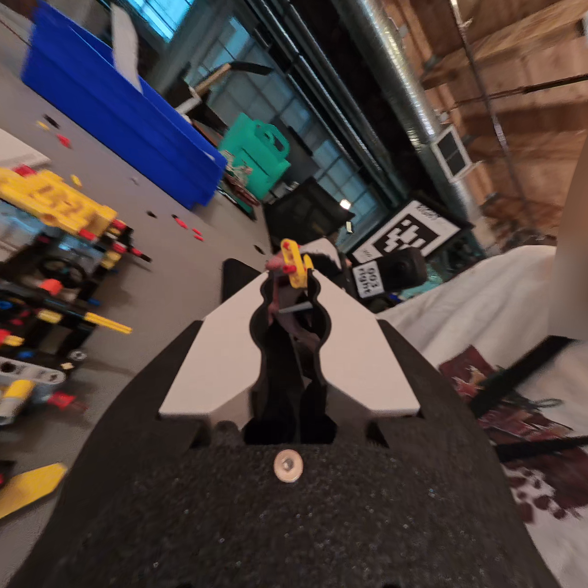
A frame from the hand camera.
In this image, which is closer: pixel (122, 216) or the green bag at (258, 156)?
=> Closer: pixel (122, 216)
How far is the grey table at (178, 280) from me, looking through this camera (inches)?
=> It's about 11.4 in away.
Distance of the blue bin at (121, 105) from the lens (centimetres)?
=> 37.2 cm from the camera.
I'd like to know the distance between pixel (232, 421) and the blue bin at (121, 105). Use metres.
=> approx 0.505 m
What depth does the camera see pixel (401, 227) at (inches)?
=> Looks like 31.7 in.
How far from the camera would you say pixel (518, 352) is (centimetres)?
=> Approximately 25.4 cm.
